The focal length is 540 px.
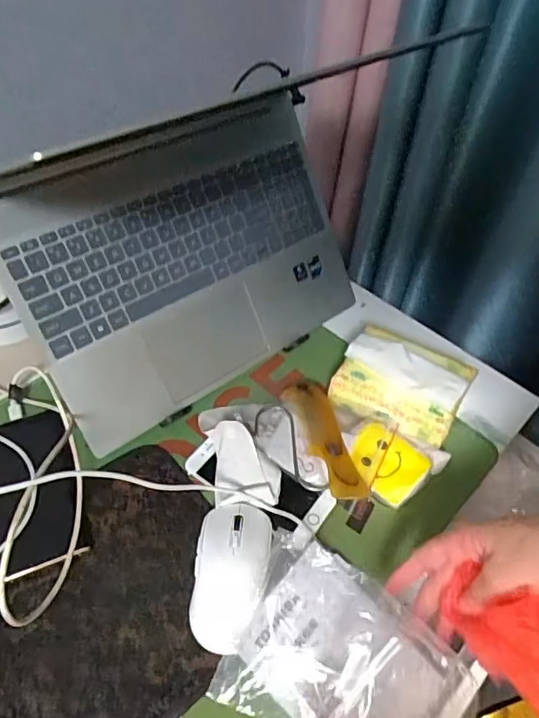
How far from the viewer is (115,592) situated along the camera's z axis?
1.403ft

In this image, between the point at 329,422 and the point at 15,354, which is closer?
the point at 329,422

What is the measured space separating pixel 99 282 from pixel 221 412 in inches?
6.92

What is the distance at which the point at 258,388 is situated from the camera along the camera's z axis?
58.0cm

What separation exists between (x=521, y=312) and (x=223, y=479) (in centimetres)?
45.8

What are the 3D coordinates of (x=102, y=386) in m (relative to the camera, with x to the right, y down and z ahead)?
(-0.156, 0.026, 0.501)

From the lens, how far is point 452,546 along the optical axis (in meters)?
0.38

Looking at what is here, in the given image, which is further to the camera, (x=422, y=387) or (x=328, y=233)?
(x=328, y=233)

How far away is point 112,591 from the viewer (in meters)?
0.43

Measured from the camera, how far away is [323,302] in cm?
64.3

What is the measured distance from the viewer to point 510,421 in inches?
22.30

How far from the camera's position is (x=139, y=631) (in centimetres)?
41.2

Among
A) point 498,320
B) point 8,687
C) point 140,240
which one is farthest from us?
point 498,320

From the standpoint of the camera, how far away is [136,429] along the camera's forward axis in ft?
1.71

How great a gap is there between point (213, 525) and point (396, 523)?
6.60 inches

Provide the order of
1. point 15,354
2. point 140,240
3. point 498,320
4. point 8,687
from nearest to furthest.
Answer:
point 8,687, point 140,240, point 15,354, point 498,320

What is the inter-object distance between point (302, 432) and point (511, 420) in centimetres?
22.9

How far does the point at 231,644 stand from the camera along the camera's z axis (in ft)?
1.27

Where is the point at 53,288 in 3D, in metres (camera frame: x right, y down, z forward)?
(-0.189, -0.061, 0.468)

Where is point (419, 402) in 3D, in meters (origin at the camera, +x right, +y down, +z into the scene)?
(0.143, 0.041, 0.510)

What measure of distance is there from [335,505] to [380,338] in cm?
17.9

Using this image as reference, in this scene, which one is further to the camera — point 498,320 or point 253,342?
point 498,320

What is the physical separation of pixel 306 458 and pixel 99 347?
8.64 inches
